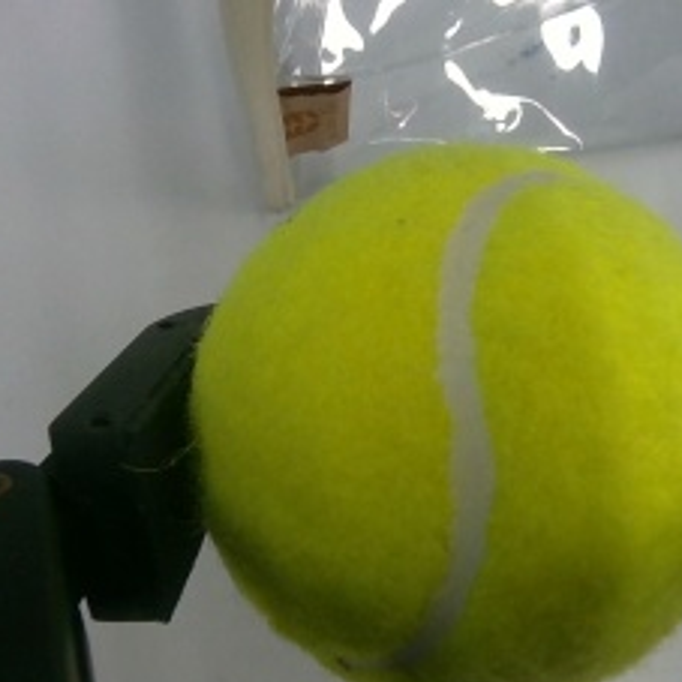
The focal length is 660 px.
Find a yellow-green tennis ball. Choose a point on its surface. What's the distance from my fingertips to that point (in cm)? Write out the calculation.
Where the fingertips would meet: pixel (456, 398), depth ≈ 11.2 cm
Yellow-green tennis ball: pixel (473, 404), depth ≈ 6.2 cm
Ahead = object depth - fingertip depth = 6.2 - 11.2 = -5.0 cm
Right of the fingertips ≈ -0.2 cm
Down from the fingertips ≈ -0.2 cm
Distance = √(ahead² + right² + down²) = √((-5.0)² + (-0.2)² + (-0.2)²) = 5.0 cm
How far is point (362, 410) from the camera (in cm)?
6.4
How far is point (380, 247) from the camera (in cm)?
7.0
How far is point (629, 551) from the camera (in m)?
0.062
